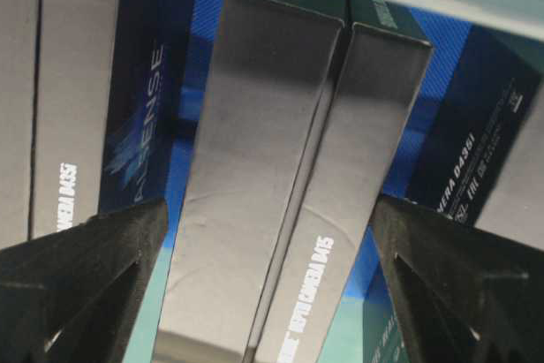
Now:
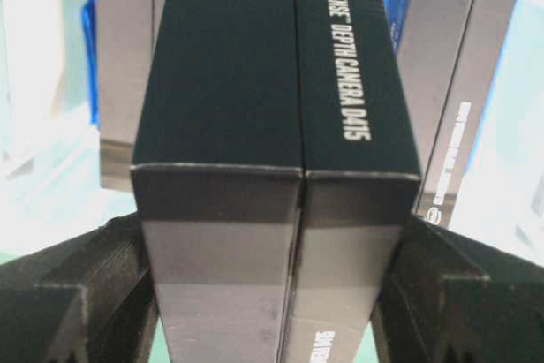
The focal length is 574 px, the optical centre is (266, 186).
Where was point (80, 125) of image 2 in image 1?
out of view
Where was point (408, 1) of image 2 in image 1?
[518, 120]
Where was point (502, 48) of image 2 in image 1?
out of view
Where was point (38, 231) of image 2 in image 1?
out of view
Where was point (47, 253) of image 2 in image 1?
on the gripper
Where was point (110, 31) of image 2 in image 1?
out of view
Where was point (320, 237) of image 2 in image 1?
moved
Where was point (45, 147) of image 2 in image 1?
out of view
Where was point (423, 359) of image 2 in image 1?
on the gripper
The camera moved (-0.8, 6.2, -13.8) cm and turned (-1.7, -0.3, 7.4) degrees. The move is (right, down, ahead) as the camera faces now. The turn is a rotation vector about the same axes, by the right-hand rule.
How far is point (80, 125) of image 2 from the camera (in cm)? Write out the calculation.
Match in image 1: out of view, so can't triangulate
Estimated depth ≈ 38.7 cm
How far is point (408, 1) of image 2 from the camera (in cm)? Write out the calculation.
Match in image 1: (518, 120)
Lens distortion: small
Without the rotation = (518, 120) rotated by (1.7, 0.3, -7.4) degrees = (511, 70)
Parallax in x = 511 − 408 = 103 px
Pixels from centre = 511 − 266 = 245 px
Depth = (focal length × move right − pixels from centre × move ahead) / parallax = (574 × (-0.8) − 245 × (-13.8)) / 103 = (-459.2 − (-3381)) / 103 = 2921.8 / 103 = 28.4 cm
